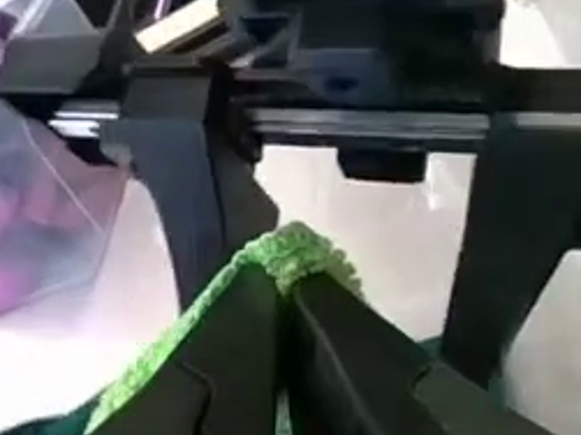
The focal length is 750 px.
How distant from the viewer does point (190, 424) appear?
0.062m

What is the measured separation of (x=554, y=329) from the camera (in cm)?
31.9

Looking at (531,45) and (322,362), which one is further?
(531,45)

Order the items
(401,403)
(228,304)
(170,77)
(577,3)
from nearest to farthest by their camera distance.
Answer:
(401,403)
(228,304)
(170,77)
(577,3)

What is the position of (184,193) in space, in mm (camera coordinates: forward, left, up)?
(170, 25, 6)

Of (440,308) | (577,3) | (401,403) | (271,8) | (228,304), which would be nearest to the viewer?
(401,403)

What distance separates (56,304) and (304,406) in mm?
478

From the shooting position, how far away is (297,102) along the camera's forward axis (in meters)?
0.167

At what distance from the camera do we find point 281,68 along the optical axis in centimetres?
16.4

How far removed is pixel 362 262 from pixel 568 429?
0.141 meters

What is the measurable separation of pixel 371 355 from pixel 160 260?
0.434m

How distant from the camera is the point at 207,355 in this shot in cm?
7.5

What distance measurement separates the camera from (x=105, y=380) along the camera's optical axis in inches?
17.53

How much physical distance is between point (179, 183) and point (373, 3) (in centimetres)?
6.0

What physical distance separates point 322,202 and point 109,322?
0.159 metres

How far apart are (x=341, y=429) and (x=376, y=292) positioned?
311 millimetres

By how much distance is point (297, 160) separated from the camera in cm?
49.9

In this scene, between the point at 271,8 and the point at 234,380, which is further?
the point at 271,8

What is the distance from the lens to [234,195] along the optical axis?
0.179 meters

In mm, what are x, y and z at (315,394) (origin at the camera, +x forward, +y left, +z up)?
(83, -3, -19)

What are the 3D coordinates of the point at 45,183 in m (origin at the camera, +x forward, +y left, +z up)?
(0.496, 0.167, 0.023)

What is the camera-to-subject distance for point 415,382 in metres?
0.072

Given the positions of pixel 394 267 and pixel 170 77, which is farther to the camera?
pixel 394 267
